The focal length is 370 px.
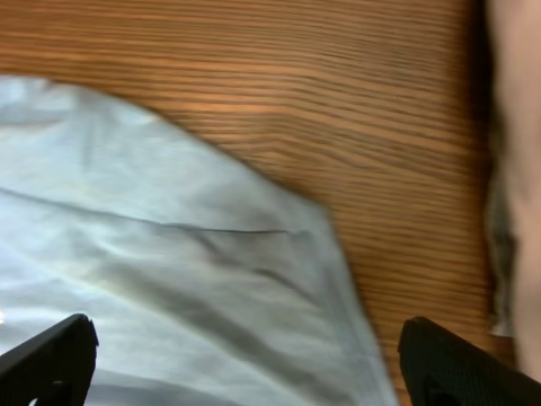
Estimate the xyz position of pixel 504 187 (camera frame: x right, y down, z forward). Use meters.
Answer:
(0.094, -0.006, 0.153)

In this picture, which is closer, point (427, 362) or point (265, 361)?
point (427, 362)

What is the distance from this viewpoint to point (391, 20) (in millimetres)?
179

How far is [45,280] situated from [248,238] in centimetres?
12.2

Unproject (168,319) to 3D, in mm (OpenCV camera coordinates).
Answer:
(-57, 66, 202)

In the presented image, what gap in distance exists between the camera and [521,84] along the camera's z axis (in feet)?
0.45

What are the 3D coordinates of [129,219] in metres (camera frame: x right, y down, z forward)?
(-0.078, 0.009, 0.197)

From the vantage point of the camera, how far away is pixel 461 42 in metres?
0.18

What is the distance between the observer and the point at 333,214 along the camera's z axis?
0.19 metres

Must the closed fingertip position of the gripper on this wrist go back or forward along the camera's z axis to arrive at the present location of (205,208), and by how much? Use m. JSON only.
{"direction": "forward", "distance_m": 0.099}

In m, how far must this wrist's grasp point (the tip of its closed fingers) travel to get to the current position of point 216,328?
0.11

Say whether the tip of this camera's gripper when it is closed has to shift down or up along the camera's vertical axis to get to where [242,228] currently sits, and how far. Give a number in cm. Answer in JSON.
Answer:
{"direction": "up", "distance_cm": 2.1}

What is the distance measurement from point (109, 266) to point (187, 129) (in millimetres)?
89

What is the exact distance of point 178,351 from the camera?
204mm

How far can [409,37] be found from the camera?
179 millimetres

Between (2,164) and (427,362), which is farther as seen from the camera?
(2,164)

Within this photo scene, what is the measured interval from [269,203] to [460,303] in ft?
0.36

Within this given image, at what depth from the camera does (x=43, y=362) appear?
0.07 m

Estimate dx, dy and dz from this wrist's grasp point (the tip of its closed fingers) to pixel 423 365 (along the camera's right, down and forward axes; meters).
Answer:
(0.041, 0.003, -0.009)

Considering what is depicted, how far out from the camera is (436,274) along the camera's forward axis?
19.1 cm

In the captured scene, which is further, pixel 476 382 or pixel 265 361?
pixel 265 361

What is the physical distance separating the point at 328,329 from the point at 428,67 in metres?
0.14

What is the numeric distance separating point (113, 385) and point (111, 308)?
0.154ft

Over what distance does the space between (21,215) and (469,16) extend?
256 mm

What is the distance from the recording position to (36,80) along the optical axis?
0.19 metres

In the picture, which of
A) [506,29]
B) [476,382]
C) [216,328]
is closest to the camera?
[476,382]

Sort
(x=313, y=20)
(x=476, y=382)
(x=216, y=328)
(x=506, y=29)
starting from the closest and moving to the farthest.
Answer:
1. (x=476, y=382)
2. (x=506, y=29)
3. (x=313, y=20)
4. (x=216, y=328)
